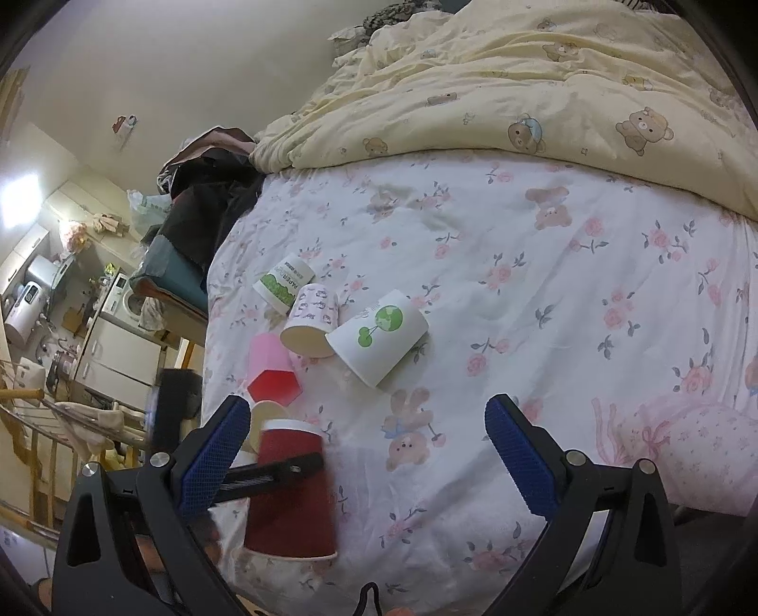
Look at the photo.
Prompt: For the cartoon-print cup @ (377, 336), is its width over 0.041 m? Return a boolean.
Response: true

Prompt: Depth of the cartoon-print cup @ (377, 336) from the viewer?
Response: 0.255 m

